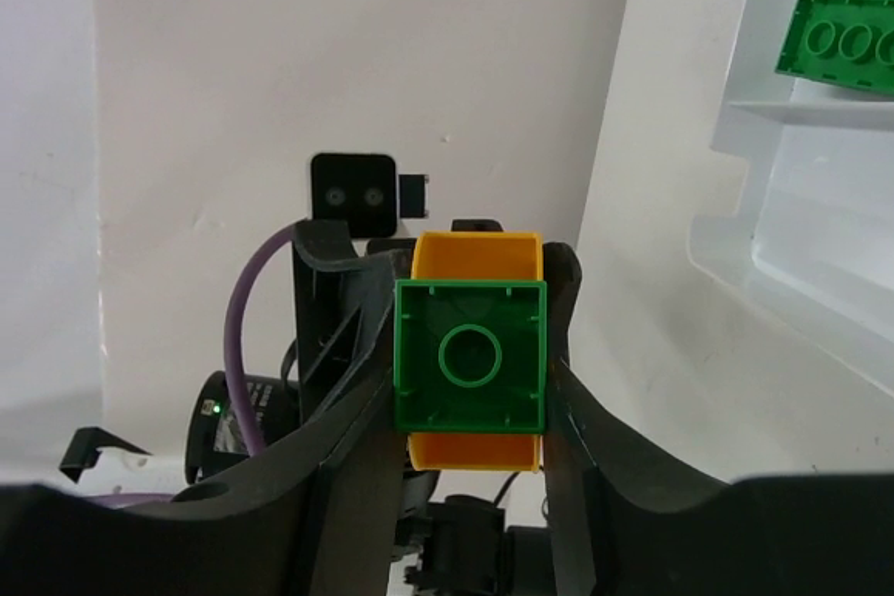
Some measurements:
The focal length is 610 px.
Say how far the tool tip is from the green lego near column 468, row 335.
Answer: 22 millimeters
